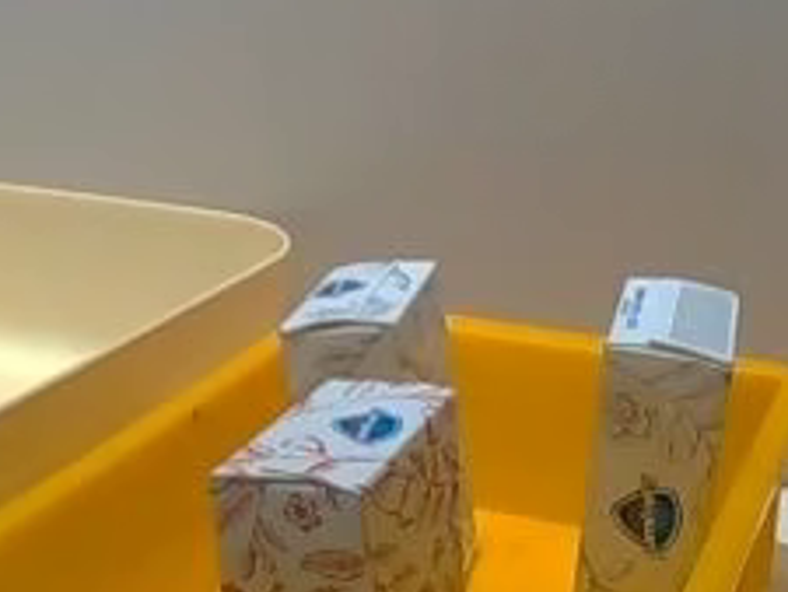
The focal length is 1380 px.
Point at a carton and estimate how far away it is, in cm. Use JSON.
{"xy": [670, 348], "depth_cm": 36.9}
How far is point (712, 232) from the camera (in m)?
0.513
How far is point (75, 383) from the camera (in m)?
0.411
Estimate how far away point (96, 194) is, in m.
0.609
